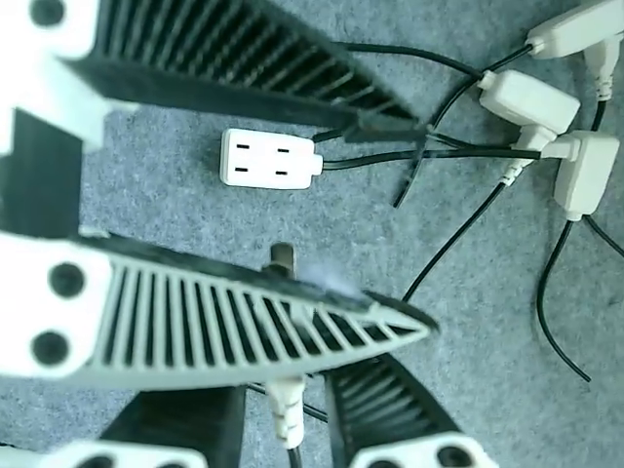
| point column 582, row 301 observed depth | 33.1 centimeters. |
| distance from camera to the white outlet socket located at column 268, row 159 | 24.6 centimeters. |
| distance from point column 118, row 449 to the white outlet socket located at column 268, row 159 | 19.0 centimeters. |
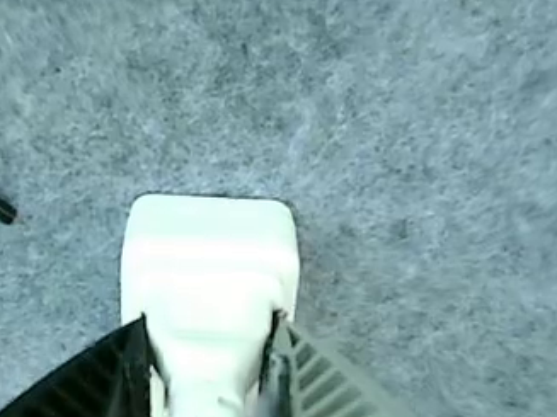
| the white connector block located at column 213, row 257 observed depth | 14.6 centimeters. |
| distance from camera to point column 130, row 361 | 12.2 centimeters. |
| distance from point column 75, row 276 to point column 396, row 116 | 8.2 centimeters. |
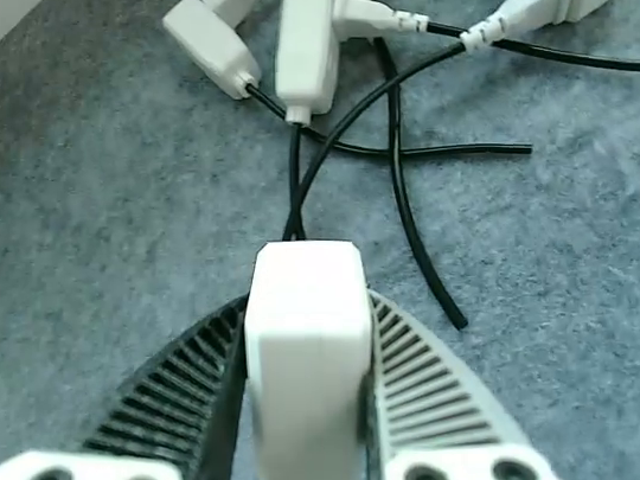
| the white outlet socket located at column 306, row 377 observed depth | 10.8 centimeters. |
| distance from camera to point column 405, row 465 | 7.8 centimeters. |
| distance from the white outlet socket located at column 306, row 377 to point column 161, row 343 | 17.1 centimeters. |
